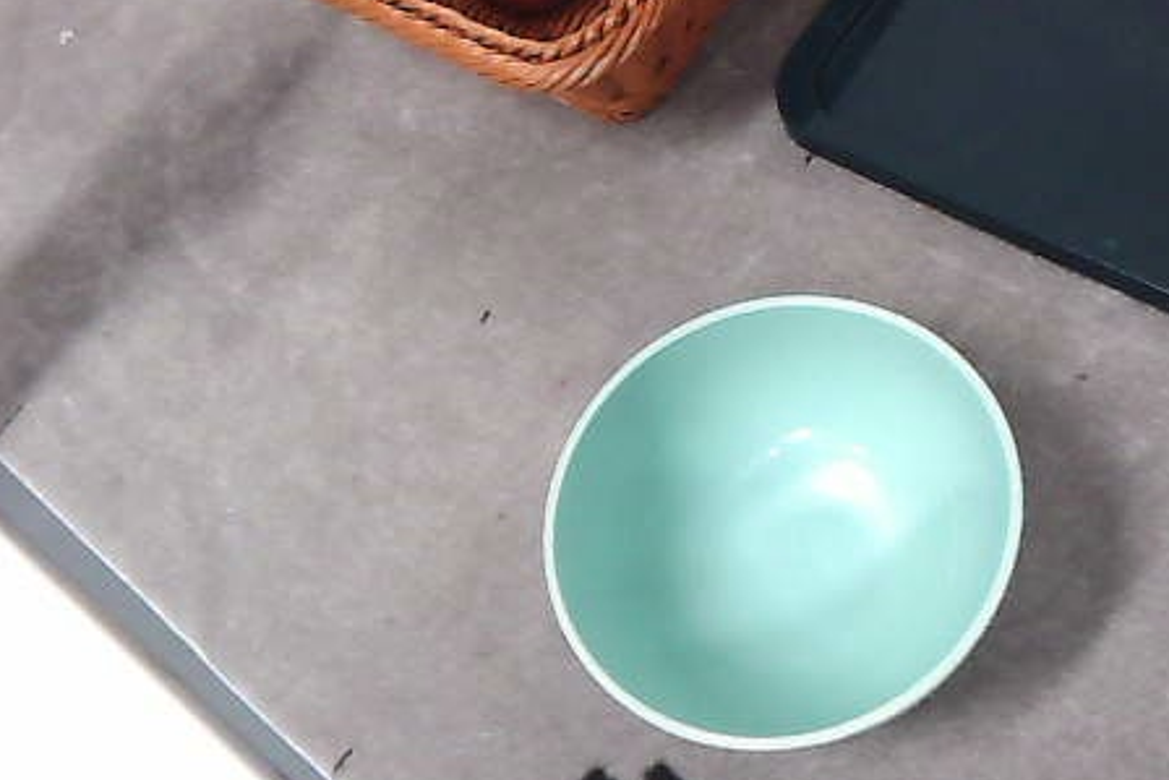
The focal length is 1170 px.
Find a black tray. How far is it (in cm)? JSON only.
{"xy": [1167, 95], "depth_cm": 34.9}
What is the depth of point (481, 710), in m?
0.361
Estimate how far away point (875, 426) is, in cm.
32.8
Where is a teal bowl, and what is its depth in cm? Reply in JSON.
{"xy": [786, 499], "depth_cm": 34.5}
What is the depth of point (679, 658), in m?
0.324
